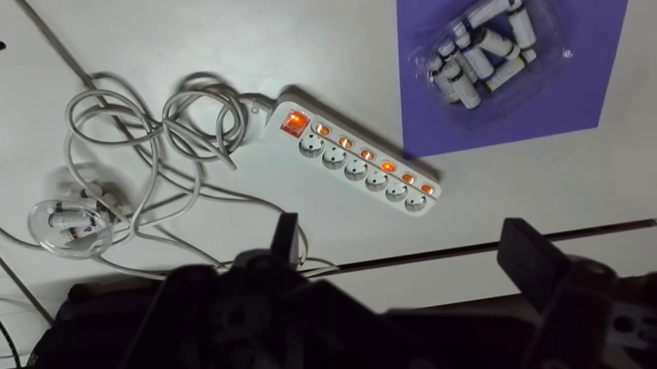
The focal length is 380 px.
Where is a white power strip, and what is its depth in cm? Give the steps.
Position in the image: (320, 141)
Opposite edges: (339, 180), (364, 137)
Span in pixels = √((364 − 339)² + (180 − 137)²) = 50 px
Physical span ≈ 8.2 cm
Depth = focal length × physical span ÷ span in pixels = 380 × 8.2 ÷ 50 = 62.3 cm
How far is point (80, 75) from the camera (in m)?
0.528
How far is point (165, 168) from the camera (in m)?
0.620
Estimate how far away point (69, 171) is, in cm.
60.9
